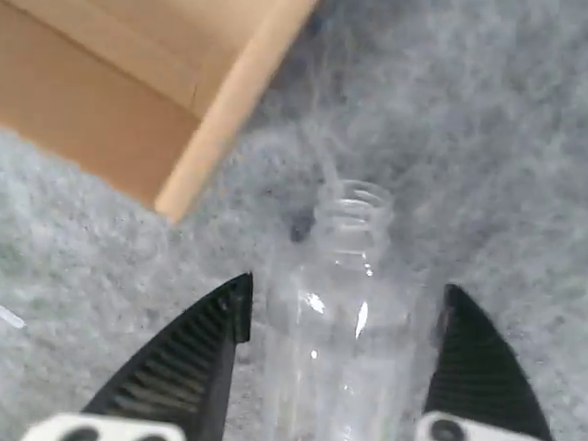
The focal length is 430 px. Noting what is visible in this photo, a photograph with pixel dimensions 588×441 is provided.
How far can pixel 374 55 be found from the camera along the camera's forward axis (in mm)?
110

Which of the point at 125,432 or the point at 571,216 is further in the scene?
the point at 571,216

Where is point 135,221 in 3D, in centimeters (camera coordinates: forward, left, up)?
(13.5, 5.0, 0.0)

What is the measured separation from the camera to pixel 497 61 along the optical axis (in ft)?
0.357

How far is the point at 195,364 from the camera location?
0.312 feet

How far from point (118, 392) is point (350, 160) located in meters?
0.081

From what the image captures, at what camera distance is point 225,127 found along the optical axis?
0.065m

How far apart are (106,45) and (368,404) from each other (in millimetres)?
145

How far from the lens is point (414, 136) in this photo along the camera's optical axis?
118mm

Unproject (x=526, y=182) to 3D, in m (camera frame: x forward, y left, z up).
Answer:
(0.122, -0.066, 0.011)

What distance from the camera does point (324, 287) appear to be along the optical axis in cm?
13.6

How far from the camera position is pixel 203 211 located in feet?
0.431

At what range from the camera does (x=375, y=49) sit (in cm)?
10.9

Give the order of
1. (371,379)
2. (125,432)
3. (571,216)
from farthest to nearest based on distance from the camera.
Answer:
(371,379) > (571,216) > (125,432)

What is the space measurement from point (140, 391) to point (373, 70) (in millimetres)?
93

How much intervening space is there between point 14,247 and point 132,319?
44 mm

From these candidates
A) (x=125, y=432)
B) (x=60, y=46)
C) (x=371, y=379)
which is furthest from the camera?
(x=371, y=379)

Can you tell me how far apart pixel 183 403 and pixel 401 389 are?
0.321 ft

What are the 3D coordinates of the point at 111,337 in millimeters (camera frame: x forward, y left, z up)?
(155, 66, -42)

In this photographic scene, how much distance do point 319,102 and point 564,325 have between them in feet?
0.361

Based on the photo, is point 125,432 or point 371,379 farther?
point 371,379

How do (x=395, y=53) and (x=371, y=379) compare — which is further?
(x=371, y=379)

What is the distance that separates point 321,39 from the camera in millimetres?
109
